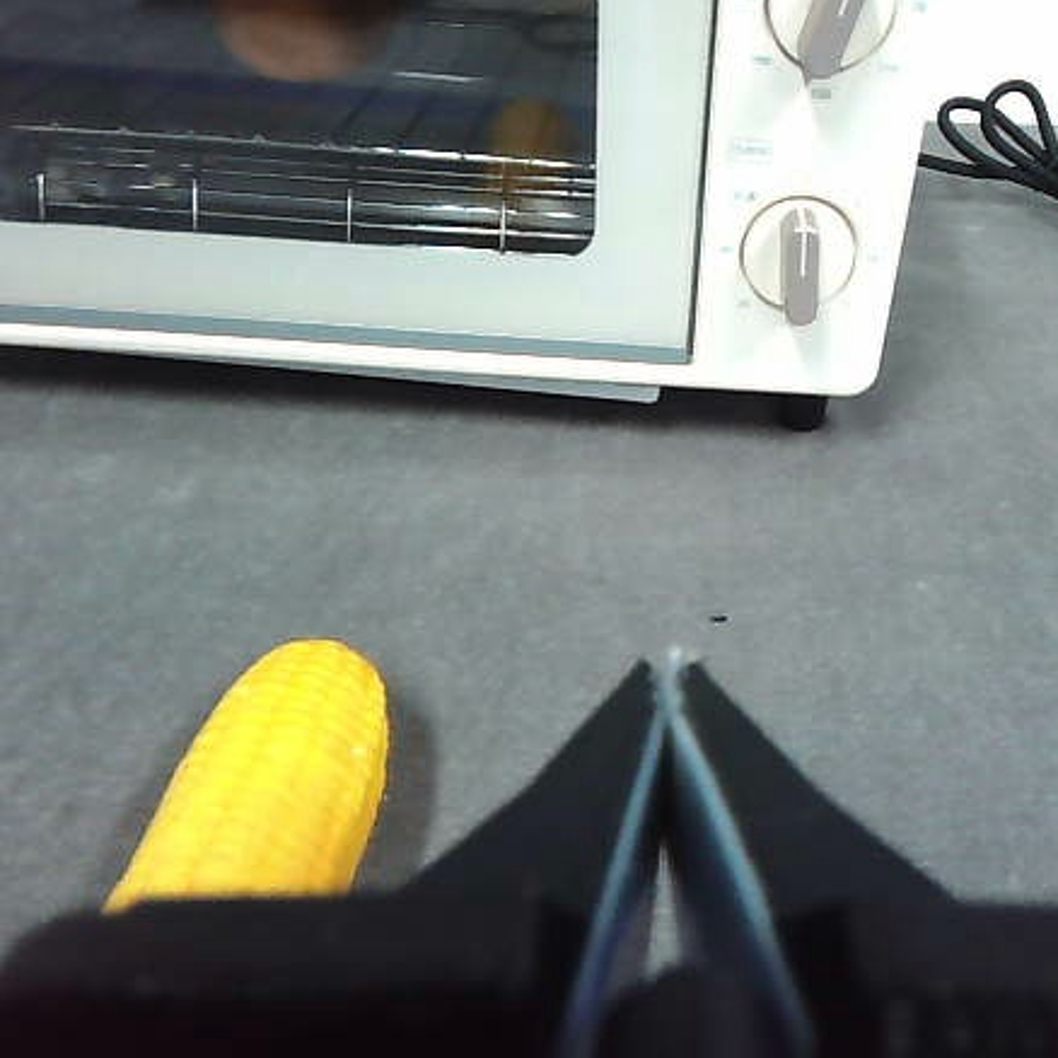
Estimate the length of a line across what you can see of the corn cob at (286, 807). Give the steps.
Actual size ≈ 4.1 cm
Edge pixels: (184, 754), (366, 849)
Size in the image = √((366 - 184)² + (849 - 754)²) = 205 px
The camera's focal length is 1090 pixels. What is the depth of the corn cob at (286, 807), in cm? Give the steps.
Depth = focal length × actual size / size in the image = 1090 × 4.1 / 205 = 21.8 cm
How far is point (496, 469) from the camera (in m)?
0.372
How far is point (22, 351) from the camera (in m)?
0.413
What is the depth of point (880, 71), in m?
0.315
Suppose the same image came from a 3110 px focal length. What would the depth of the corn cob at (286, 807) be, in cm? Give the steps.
Depth = focal length × actual size / size in the image = 3110 × 4.1 / 205 = 62.2 cm
